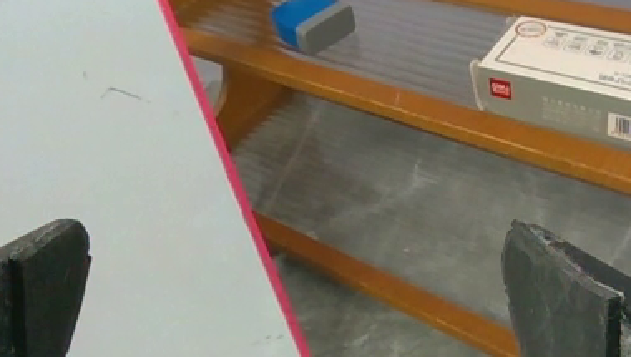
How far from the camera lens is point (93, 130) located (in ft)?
1.396

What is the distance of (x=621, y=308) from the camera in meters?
0.096

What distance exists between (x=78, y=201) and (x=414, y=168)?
295 mm

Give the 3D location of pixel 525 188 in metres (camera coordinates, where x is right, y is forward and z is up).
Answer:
(0.167, 0.571, -0.008)

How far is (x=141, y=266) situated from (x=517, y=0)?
0.302 metres

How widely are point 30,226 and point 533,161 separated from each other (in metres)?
0.289

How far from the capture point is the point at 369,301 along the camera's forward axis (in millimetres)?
524

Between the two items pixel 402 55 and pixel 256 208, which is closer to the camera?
pixel 402 55

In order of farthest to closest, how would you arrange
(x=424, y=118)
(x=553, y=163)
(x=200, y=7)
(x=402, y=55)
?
(x=200, y=7)
(x=402, y=55)
(x=424, y=118)
(x=553, y=163)

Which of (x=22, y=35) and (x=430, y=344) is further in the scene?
(x=430, y=344)

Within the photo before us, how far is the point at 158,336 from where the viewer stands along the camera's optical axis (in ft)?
1.429

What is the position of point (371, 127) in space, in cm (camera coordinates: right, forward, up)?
(5.2, 66.9, 4.8)

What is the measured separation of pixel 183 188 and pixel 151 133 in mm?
38

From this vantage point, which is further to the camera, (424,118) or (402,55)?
(402,55)

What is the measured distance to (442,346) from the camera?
485 millimetres

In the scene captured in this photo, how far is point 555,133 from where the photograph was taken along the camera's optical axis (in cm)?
38.1

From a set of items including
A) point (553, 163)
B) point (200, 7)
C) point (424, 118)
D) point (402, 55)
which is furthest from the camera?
point (200, 7)

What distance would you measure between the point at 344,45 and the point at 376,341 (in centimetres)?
20.4

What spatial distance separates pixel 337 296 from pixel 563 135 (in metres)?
0.222

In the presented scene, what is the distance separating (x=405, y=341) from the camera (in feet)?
1.622

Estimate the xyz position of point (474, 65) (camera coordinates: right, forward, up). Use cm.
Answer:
(8.6, 39.0, 6.2)

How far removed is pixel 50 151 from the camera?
42.3 cm

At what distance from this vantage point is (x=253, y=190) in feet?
2.097
